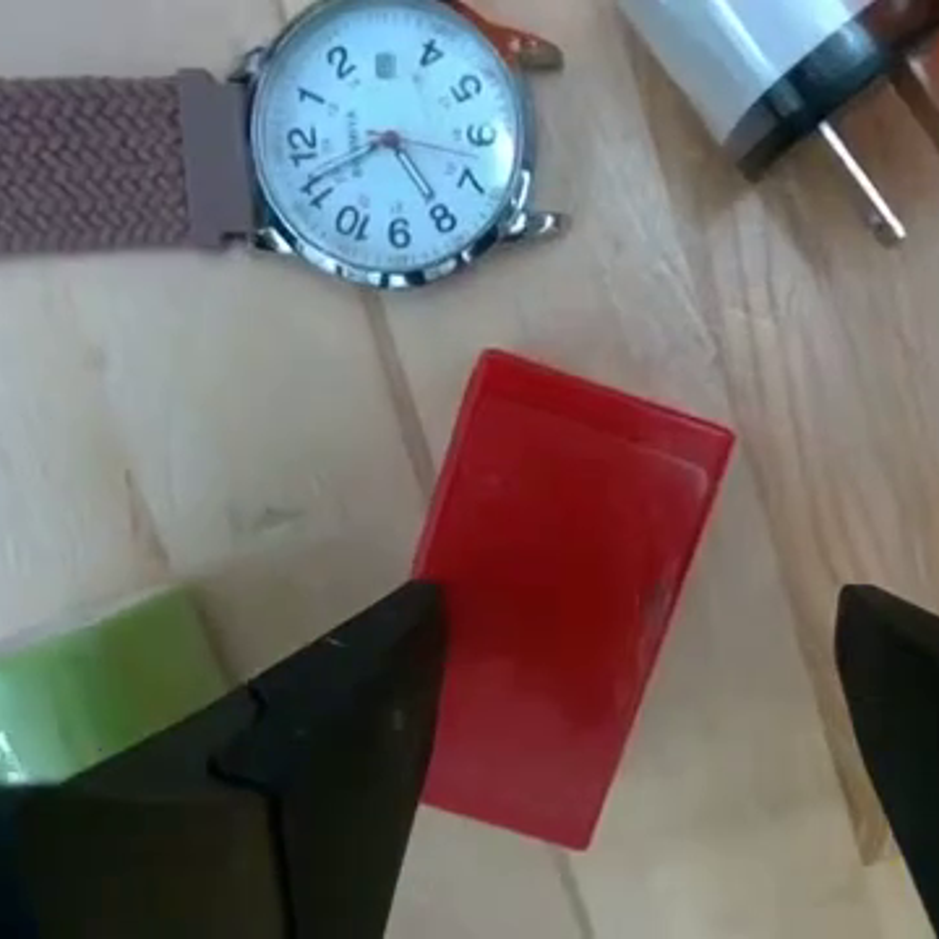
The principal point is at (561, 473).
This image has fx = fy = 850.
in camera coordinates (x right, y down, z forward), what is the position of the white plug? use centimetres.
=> [2.2, -4.3, 9.1]
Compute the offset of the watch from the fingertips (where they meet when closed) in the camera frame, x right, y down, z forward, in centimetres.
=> [-3.5, -6.0, 0.4]
